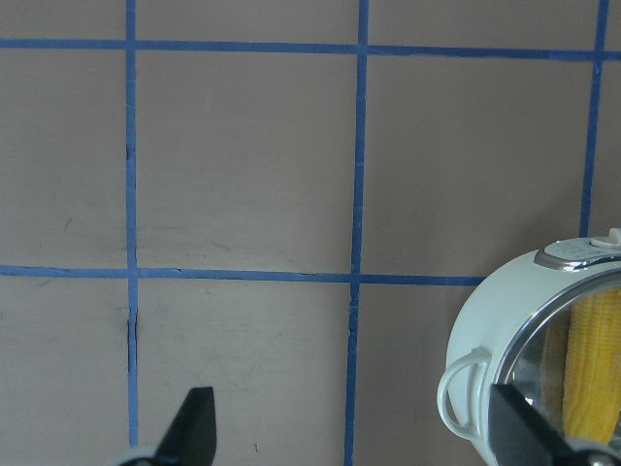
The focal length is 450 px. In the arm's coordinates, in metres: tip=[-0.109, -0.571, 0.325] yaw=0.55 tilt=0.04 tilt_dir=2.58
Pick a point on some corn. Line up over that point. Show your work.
Corn: at (592, 398)
Spot straight below the gripper: (330, 267)
Gap right in the image ≈ 0.231 m
Gap up in the image ≈ -0.108 m
Image right, in the arm's axes = (cos(yaw), sin(yaw)) = (cos(0.55), sin(0.55)) = (0.853, 0.523)
Image up, in the arm's axes = (-sin(yaw), cos(yaw)) = (-0.523, 0.853)
Move = gap right × image right + gap up × image up = 0.231 × (0.853, 0.523) + (-0.108) × (-0.523, 0.853) = (0.254, 0.029) m
New position = tip + move = (-0.109, -0.571) + (0.254, 0.029) = (0.145, -0.542) m
Length of the move = √(0.254² + 0.029²) = 0.256 m
Already lined up (within 0.02 m)? 0.256 ≥ 0.02, so no
